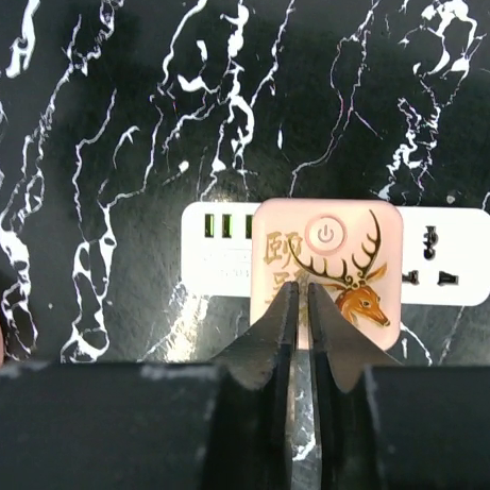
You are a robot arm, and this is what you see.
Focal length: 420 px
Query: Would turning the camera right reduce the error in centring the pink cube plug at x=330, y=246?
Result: yes
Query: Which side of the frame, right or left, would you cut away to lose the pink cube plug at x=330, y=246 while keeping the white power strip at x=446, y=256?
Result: left
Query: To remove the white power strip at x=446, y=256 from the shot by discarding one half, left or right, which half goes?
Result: right
